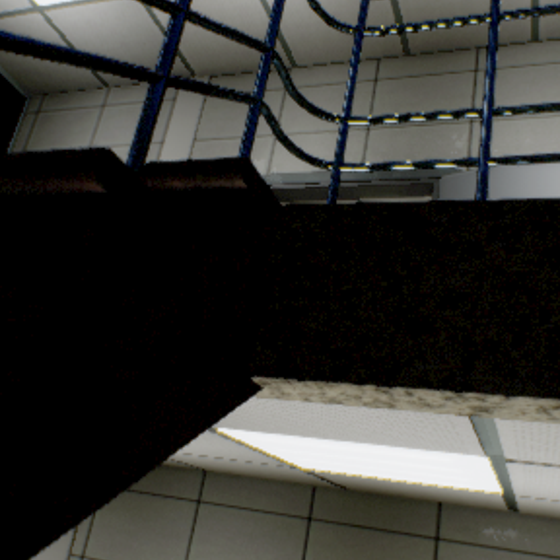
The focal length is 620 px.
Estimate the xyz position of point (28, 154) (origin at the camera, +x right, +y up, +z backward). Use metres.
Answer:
(-0.26, 0.13, -0.68)

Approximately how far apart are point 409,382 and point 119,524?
4.10m

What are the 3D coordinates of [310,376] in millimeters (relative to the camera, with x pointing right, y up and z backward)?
(47, -145, -915)

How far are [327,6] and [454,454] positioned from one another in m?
4.00

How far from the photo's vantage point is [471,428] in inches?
57.7

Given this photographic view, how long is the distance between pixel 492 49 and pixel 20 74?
20.2ft

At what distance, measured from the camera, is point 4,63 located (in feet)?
20.8

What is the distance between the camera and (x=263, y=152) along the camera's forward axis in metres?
5.34

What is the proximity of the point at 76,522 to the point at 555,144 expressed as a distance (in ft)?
14.8

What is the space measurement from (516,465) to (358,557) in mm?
2177

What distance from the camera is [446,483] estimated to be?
264 cm

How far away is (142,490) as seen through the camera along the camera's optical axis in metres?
4.44

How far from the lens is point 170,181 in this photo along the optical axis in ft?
3.22

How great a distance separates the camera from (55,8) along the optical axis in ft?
18.2

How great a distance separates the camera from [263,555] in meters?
3.94

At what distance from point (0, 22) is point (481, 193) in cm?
581

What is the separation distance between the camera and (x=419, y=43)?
5.05 metres

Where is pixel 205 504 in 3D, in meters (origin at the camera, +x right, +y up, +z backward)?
(-0.50, -1.55, -4.23)
